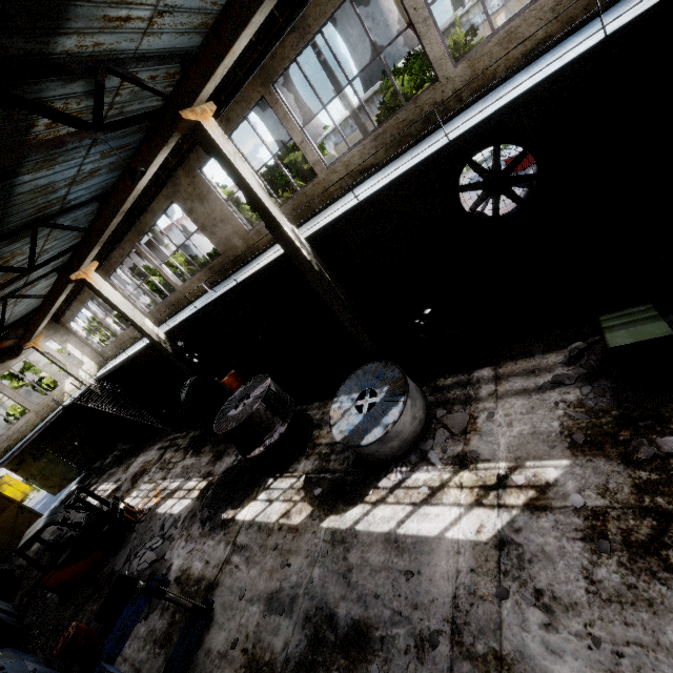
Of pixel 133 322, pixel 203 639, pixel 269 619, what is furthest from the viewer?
pixel 133 322

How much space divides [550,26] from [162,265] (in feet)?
51.9

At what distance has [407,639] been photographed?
15.1ft

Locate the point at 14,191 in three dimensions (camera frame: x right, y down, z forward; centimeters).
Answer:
(-873, -392, 912)

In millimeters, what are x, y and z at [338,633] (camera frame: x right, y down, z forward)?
(24, 4586, 5195)

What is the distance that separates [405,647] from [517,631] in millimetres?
1514

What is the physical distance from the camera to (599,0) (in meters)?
6.56

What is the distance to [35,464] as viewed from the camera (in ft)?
69.8

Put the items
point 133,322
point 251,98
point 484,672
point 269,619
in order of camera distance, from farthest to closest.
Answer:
1. point 133,322
2. point 251,98
3. point 269,619
4. point 484,672

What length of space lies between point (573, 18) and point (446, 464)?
924 centimetres

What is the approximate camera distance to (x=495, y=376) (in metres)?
6.98

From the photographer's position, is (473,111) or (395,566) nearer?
(395,566)

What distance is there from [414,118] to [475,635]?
10.5 metres

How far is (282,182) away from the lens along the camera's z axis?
1039 inches

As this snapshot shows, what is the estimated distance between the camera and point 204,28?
8.77m

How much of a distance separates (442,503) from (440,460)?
32.5 inches

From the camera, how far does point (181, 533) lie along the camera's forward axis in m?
9.88

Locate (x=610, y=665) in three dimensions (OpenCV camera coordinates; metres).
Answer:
(2.76, 3.31, 3.39)

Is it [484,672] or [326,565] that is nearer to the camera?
[484,672]

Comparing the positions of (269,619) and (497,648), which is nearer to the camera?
(497,648)

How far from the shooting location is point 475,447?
6.08 metres

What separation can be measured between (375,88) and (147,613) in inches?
2159

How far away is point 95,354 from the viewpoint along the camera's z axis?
79.2 feet
